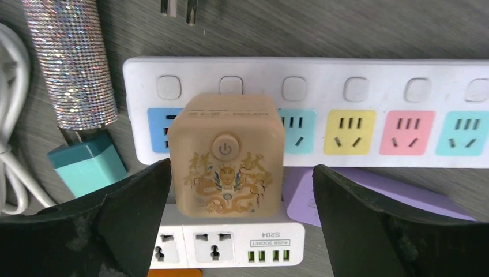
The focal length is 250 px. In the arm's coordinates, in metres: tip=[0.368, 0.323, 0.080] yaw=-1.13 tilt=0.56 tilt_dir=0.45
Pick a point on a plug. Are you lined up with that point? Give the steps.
Plug: at (226, 156)
Going straight down, the gripper lands at: (240, 167)
Error right in the image ≈ -0.006 m
Error up in the image ≈ 0.018 m
Image right, in the arm's axes = (cos(yaw), sin(yaw)) = (cos(-1.13), sin(-1.13)) = (0.427, -0.904)
Image up, in the arm's axes = (-sin(yaw), cos(yaw)) = (0.904, 0.427)
Move = error right × image right + error up × image up = -0.006 × (0.427, -0.904) + 0.018 × (0.904, 0.427) = (0.014, 0.013) m
New position = tip + move = (0.368, 0.323) + (0.014, 0.013) = (0.382, 0.336) m
Distance to move = √(0.014² + 0.013²) = 0.019 m
Lined up (within 0.02 m)? 0.019 < 0.02, so yes
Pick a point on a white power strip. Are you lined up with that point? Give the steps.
White power strip: at (357, 86)
Going straight down, the gripper lands at: (240, 167)
Error right in the image ≈ 0.077 m
Error up in the image ≈ 0.044 m
Image right, in the arm's axes = (cos(yaw), sin(yaw)) = (cos(-1.13), sin(-1.13)) = (0.427, -0.904)
Image up, in the arm's axes = (-sin(yaw), cos(yaw)) = (0.904, 0.427)
Move = error right × image right + error up × image up = 0.077 × (0.427, -0.904) + 0.044 × (0.904, 0.427) = (0.073, -0.051) m
New position = tip + move = (0.368, 0.323) + (0.073, -0.051) = (0.441, 0.272) m
Distance to move = √(0.073² + (-0.051)²) = 0.089 m
Lined up (within 0.02 m)? 0.089 ≥ 0.02, so no
